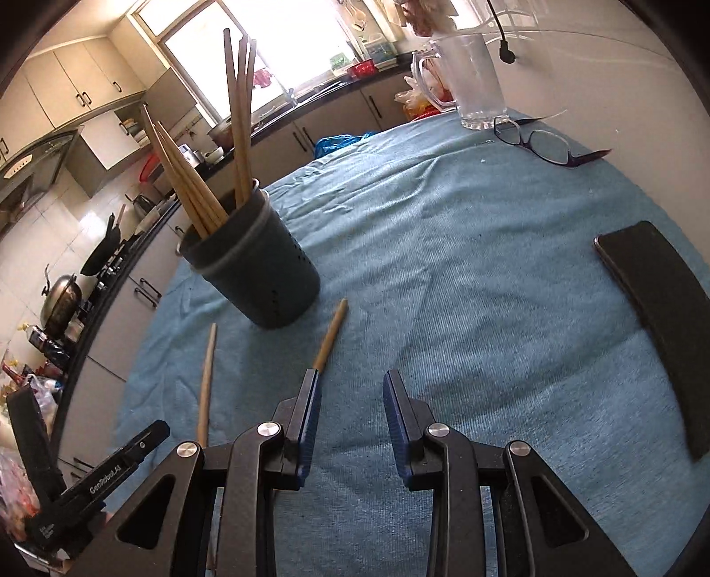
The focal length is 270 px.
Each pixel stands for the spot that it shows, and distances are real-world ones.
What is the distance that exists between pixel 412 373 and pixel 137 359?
1.413 ft

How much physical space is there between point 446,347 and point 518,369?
0.145 feet

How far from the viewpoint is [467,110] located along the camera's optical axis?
29.4 centimetres

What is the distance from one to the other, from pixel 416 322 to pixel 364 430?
73 millimetres

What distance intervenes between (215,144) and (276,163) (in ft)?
2.53

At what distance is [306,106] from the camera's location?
1.06 meters

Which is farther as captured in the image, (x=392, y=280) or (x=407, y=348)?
(x=392, y=280)

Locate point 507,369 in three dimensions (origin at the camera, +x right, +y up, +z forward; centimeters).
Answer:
(8.2, -3.3, 12.2)

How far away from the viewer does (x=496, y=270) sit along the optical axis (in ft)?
0.53

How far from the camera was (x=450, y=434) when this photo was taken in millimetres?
74

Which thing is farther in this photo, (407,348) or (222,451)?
(407,348)

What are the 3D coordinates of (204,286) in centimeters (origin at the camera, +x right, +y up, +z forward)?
(-21.0, 3.0, 35.4)

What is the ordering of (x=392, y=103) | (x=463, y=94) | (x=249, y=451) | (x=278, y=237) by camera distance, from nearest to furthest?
(x=249, y=451) → (x=278, y=237) → (x=463, y=94) → (x=392, y=103)

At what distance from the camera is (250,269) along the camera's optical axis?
0.18 metres

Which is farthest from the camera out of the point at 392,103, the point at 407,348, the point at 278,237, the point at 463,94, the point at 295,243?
the point at 392,103

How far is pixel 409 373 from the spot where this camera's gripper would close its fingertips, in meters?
0.04

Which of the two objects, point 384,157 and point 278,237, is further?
point 384,157

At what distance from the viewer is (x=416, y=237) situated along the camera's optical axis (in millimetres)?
215

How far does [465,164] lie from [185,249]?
0.942 feet

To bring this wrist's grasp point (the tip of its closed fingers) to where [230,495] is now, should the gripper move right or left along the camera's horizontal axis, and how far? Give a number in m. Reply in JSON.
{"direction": "left", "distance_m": 0.030}

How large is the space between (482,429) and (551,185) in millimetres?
218

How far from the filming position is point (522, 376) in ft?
0.38

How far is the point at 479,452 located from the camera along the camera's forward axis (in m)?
0.07

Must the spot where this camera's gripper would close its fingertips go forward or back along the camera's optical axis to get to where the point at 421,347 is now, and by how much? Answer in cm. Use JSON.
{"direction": "forward", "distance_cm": 2.7}

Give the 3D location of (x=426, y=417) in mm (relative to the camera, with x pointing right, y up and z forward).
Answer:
(26, -38, 86)

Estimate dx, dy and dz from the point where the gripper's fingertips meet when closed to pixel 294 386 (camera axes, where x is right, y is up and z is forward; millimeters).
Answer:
(-39, -18, 50)

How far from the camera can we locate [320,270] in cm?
24.6
